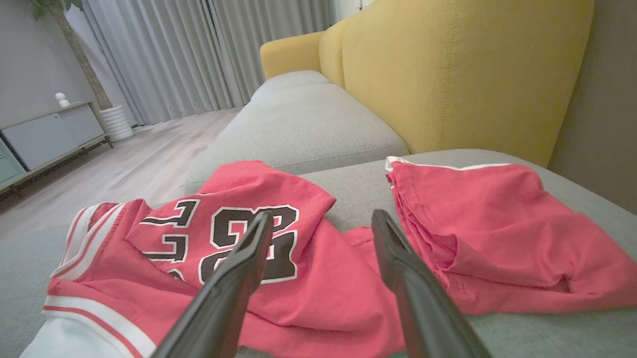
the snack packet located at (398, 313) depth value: Not in the image
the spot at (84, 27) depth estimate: 108 inches
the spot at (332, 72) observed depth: 66 inches
